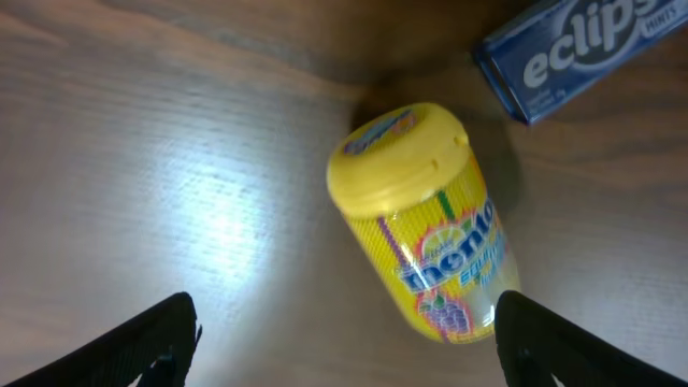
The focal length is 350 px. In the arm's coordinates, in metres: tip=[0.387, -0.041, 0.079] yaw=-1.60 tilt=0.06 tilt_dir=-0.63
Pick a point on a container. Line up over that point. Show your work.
Container: at (406, 188)
Spot straight below the gripper: (335, 194)
Gap right in the picture ≈ 0.024 m
Gap up in the picture ≈ 0.024 m
Picture right, in the arm's axes = (cos(yaw), sin(yaw)) = (cos(-1.60), sin(-1.60)) = (-0.029, -1.000)
Picture up, in the arm's axes = (-sin(yaw), cos(yaw)) = (1.000, -0.029)
Move = gap right × picture right + gap up × picture up = 0.024 × (-0.029, -1.000) + 0.024 × (1.000, -0.029) = (0.023, -0.025) m
Target = tip + move = (0.387, -0.041) + (0.023, -0.025) = (0.410, -0.066) m
Distance to move = √(0.023² + (-0.025)²) = 0.034 m
Lined up before the move (within 0.02 m)? 0.034 ≥ 0.02, so no
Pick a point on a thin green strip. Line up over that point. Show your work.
Thin green strip: at (443, 199)
Spot straight below the gripper: (335, 194)
Gap right in the picture ≈ 0.037 m
Gap up in the picture ≈ 0.020 m
Picture right, in the arm's axes = (cos(yaw), sin(yaw)) = (cos(-1.60), sin(-1.60)) = (-0.029, -1.000)
Picture up, in the arm's axes = (-sin(yaw), cos(yaw)) = (1.000, -0.029)
Move = gap right × picture right + gap up × picture up = 0.037 × (-0.029, -1.000) + 0.020 × (1.000, -0.029) = (0.019, -0.038) m
Target = tip + move = (0.387, -0.041) + (0.019, -0.038) = (0.406, -0.079) m
Distance to move = √(0.019² + (-0.038)²) = 0.042 m
Lined up before the move (within 0.02 m)? 0.042 ≥ 0.02, so no
